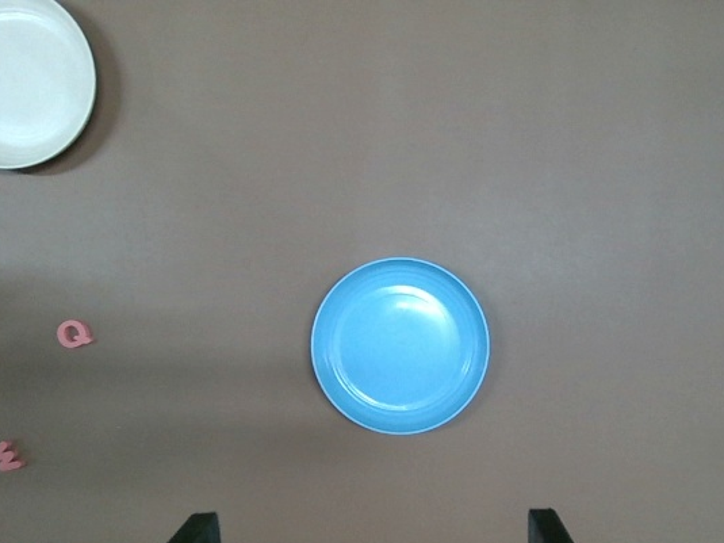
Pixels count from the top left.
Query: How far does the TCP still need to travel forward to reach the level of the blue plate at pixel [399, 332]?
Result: Approx. 43.5 cm
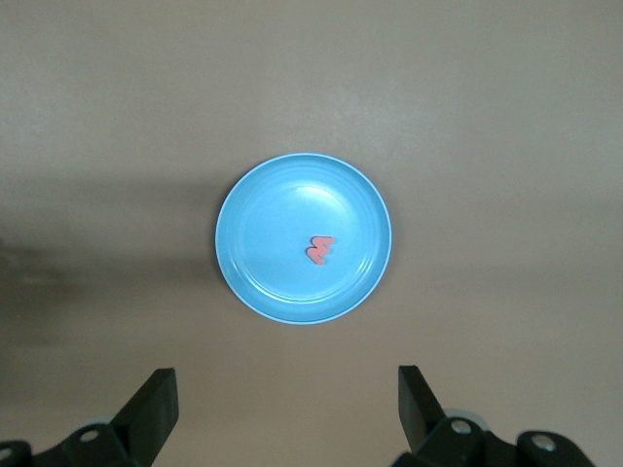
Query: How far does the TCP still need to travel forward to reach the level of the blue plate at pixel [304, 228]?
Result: Approx. 27.6 cm
